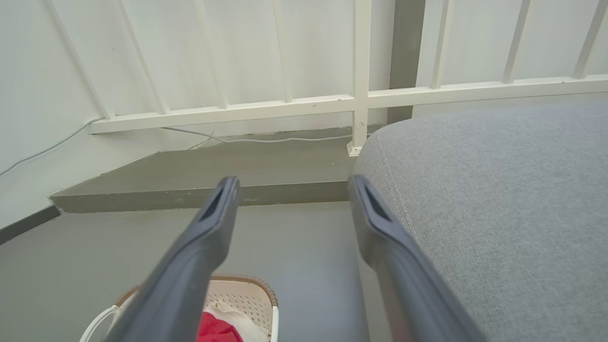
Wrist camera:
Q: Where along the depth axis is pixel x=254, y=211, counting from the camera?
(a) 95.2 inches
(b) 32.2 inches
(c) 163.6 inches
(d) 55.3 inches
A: b
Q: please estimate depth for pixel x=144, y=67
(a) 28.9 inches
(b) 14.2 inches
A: a
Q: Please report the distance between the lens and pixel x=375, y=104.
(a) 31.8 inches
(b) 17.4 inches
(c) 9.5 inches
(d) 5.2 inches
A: a
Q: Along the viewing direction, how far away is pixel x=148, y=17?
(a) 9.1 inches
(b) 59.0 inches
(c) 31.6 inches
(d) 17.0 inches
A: c
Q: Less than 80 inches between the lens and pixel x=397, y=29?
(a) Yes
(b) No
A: a
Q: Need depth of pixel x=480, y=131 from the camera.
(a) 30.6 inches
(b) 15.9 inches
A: b
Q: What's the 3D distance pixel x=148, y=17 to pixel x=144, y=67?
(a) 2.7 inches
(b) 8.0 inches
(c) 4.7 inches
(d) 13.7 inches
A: b
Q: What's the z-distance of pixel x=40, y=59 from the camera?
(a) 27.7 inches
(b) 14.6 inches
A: a
